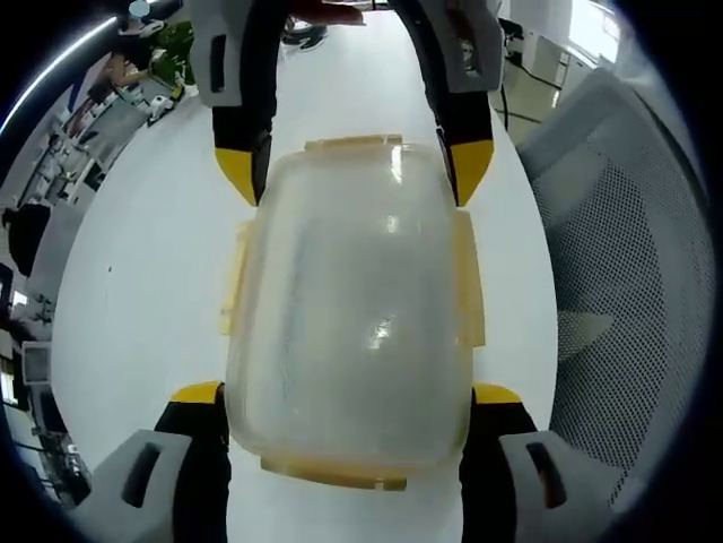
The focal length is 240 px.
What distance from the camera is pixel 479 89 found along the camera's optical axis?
0.200ft

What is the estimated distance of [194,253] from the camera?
0.216 metres

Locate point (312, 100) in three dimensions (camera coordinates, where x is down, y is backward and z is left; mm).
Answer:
(-265, -292, 68)

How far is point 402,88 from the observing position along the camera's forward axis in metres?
0.274

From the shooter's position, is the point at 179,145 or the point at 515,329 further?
the point at 179,145

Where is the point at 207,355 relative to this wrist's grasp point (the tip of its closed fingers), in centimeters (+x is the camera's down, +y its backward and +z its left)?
(2.2, -4.9, 13.0)

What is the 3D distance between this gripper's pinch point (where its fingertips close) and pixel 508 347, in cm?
11.3

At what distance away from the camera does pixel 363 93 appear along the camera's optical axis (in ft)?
0.916

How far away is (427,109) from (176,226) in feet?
1.168

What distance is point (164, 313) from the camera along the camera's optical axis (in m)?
0.197

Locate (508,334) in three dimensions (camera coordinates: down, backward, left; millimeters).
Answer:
(44, -144, -110)

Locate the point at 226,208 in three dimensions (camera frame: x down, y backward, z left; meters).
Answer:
(-0.072, -0.230, 0.144)

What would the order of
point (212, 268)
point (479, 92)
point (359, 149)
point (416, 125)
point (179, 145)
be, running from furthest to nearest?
point (179, 145) → point (416, 125) → point (212, 268) → point (359, 149) → point (479, 92)

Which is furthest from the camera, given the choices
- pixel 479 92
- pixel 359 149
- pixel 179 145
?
pixel 179 145

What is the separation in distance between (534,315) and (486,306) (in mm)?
45

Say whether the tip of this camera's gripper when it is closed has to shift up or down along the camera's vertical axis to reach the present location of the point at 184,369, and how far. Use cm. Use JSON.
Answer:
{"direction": "down", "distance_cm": 4.1}

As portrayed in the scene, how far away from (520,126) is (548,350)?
6.719 feet

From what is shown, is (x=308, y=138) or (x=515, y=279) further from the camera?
(x=308, y=138)

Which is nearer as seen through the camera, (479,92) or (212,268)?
(479,92)

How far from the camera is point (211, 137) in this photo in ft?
1.025

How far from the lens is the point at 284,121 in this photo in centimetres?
27.8

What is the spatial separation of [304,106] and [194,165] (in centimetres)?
19.4

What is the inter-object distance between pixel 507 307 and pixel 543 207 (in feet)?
0.448

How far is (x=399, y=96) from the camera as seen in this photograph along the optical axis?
265 mm

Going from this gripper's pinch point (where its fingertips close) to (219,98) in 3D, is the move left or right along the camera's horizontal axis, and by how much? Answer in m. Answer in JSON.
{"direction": "left", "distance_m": 0.054}

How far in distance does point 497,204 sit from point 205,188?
338 mm

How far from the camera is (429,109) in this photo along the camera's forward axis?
24.5 cm
